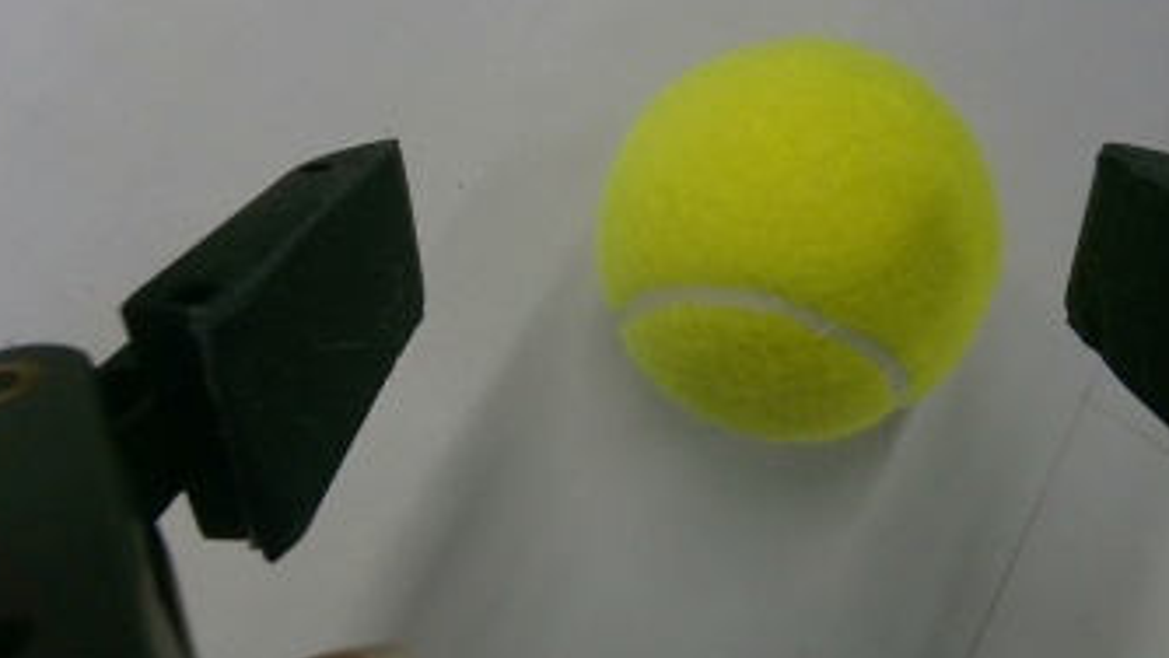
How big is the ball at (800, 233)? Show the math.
Actual size ~ 6.0 cm
Edge pixels: (708, 419), (888, 59)
Apparent size = sqrt((888 - 708)**2 + (419 - 59)**2) = 402 px
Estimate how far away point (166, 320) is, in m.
0.062
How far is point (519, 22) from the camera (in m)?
0.170
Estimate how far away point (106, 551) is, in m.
0.046
